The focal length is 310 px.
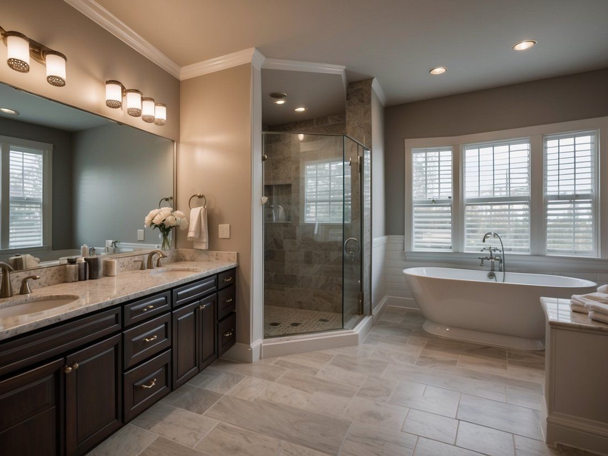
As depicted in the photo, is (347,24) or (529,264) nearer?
(347,24)

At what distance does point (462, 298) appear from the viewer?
10.3ft

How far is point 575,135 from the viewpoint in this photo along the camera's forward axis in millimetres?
3431

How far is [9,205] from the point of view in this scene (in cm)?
174

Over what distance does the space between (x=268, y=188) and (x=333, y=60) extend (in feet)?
4.61

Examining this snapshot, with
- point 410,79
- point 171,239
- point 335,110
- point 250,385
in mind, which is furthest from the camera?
point 335,110

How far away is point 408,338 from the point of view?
10.8ft

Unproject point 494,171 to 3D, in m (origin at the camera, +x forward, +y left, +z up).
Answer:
(3.82, -2.32, 0.69)

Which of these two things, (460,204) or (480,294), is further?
(460,204)

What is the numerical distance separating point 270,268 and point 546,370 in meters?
2.30

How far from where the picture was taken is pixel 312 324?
10.8 ft

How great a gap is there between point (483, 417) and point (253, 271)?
1961mm

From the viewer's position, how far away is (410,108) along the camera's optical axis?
4.19 meters

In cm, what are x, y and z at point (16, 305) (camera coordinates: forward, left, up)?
(157, 148, -40)

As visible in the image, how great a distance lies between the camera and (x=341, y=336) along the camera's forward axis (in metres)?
3.08

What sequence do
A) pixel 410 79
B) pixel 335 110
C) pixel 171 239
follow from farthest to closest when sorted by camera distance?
pixel 335 110 > pixel 410 79 > pixel 171 239

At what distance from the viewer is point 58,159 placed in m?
2.00

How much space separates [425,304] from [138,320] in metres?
2.82

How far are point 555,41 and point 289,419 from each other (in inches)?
148

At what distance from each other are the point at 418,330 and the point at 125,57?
3.85 metres

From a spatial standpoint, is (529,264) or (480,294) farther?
(529,264)

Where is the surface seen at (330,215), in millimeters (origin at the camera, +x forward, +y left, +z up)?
(3354, -283, 139)

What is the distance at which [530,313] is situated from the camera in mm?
2894
